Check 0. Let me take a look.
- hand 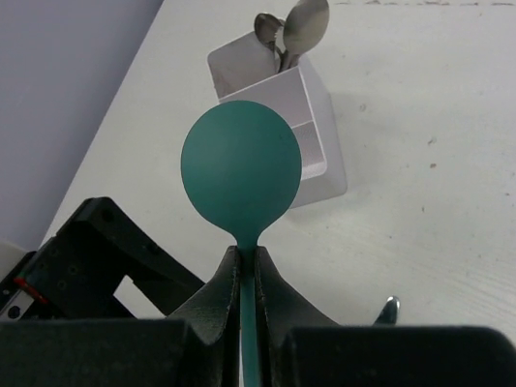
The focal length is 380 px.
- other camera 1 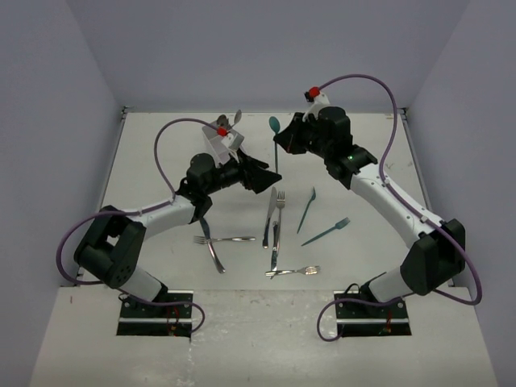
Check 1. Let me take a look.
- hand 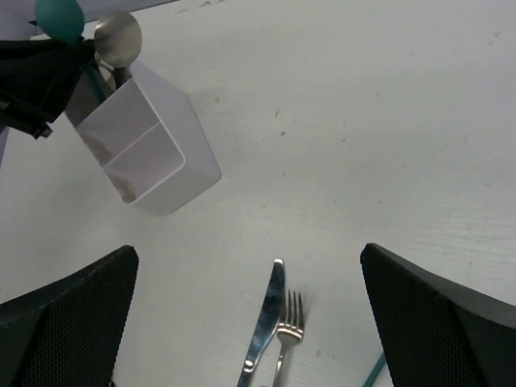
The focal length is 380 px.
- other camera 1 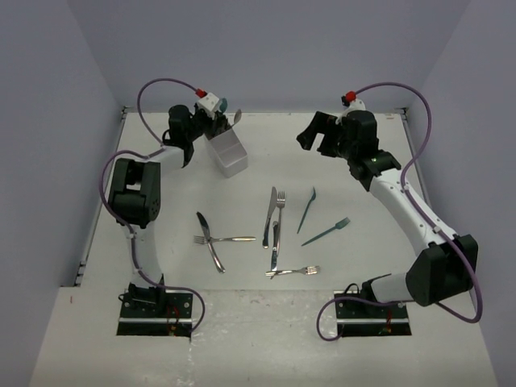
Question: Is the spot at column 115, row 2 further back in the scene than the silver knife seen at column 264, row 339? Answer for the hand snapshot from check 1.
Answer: Yep

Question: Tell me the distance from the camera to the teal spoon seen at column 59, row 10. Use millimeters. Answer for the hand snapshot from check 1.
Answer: Approximately 344 millimeters

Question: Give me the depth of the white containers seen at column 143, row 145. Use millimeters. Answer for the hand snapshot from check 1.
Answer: Approximately 415 millimeters

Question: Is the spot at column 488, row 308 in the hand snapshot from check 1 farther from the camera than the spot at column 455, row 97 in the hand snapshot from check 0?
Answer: Nope

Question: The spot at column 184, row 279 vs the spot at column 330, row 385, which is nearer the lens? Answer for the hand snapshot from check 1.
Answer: The spot at column 330, row 385

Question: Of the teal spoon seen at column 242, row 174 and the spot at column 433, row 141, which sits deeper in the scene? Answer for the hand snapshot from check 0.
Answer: The spot at column 433, row 141

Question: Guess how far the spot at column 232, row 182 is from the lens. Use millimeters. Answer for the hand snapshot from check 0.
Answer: Approximately 129 millimeters

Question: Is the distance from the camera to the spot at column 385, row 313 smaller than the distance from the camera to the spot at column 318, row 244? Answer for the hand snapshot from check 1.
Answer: Yep

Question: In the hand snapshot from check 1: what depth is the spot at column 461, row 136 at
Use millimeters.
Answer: Approximately 346 millimeters

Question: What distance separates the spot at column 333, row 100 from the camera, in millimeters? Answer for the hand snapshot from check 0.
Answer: Approximately 474 millimeters

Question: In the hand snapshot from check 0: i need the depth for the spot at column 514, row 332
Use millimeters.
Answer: Approximately 317 millimeters

